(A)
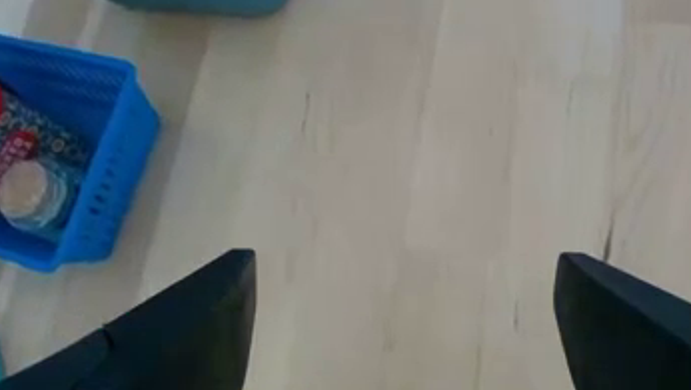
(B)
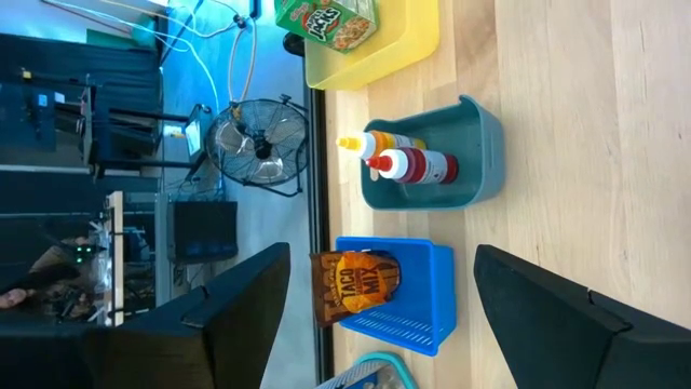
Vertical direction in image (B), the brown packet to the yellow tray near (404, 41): up.
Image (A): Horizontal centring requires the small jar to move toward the right.
